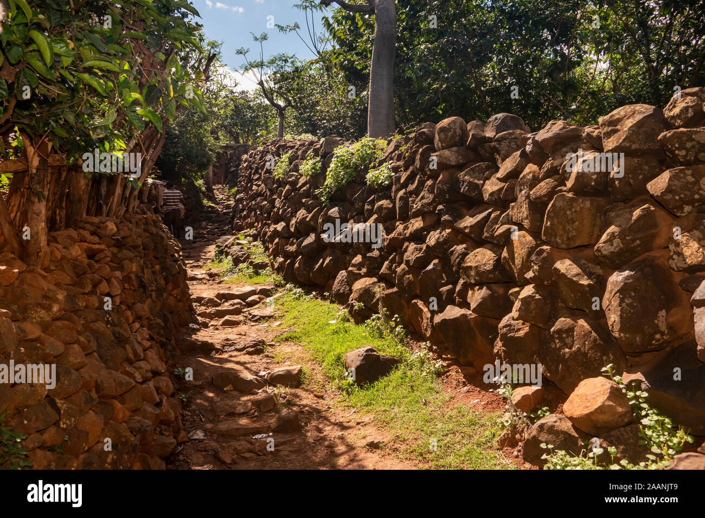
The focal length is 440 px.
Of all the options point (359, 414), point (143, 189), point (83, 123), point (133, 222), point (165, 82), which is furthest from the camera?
point (143, 189)

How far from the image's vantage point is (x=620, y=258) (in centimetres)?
356

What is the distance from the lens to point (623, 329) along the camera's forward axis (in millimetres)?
3350

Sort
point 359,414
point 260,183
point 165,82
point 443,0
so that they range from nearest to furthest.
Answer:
point 165,82 < point 359,414 < point 443,0 < point 260,183

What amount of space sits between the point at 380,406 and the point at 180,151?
15.0 metres

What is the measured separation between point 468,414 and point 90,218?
4.53 meters

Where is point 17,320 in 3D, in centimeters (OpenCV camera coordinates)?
(-236, 43, 312)

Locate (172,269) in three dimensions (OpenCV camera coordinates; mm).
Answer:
(-2886, 170, 7133)

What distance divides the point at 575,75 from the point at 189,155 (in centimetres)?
1378

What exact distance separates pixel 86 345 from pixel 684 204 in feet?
15.4

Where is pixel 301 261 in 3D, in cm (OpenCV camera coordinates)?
(-104, 6, 915)

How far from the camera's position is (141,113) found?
3133 mm

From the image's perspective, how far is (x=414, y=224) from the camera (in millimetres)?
6316

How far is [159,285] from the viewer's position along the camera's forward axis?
649 centimetres

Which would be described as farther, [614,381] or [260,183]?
[260,183]

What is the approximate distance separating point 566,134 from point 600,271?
1.35 meters

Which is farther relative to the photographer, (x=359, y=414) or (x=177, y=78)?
(x=359, y=414)

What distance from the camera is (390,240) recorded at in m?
6.75

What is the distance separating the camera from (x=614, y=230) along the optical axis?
3576 mm

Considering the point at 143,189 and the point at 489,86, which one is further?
the point at 489,86

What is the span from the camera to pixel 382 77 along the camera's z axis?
9.93 meters

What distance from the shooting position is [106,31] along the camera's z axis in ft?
9.48

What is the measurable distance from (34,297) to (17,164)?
3.90 ft
